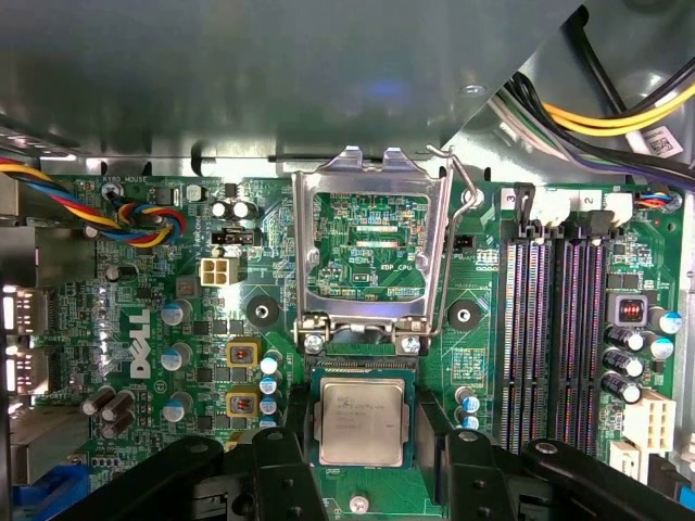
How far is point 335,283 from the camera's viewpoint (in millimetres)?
160

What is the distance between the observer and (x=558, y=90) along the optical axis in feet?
0.540

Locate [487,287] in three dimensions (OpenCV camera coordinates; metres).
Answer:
(0.052, 0.007, 0.159)

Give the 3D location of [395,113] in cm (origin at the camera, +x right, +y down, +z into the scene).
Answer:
(1.3, -3.9, 10.6)

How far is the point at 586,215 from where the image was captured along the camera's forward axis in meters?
0.145

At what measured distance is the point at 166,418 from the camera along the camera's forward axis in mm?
154

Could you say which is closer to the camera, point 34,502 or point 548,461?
point 548,461

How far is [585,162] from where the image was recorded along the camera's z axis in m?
0.148

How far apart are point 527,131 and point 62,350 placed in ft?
0.619

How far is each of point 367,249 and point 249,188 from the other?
1.92 inches

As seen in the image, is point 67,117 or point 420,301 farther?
point 420,301

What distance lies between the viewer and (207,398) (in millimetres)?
162

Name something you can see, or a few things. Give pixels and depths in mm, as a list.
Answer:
- cpu (363, 419): 152 mm
- raised load plate (312, 250): 146 mm
- motherboard (141, 283): 160 mm

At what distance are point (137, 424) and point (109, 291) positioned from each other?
0.052 metres

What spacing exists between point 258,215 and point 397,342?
0.227ft

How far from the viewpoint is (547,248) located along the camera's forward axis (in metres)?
0.154

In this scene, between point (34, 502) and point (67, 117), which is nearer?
point (67, 117)

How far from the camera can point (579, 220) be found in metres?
0.150
